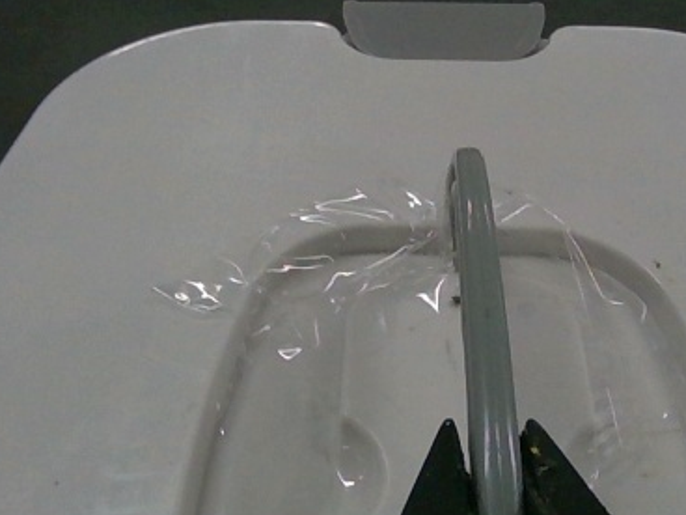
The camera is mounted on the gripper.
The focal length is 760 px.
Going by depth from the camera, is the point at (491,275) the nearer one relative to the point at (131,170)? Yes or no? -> Yes
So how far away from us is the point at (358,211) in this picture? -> 173 mm
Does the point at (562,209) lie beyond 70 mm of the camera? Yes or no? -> Yes
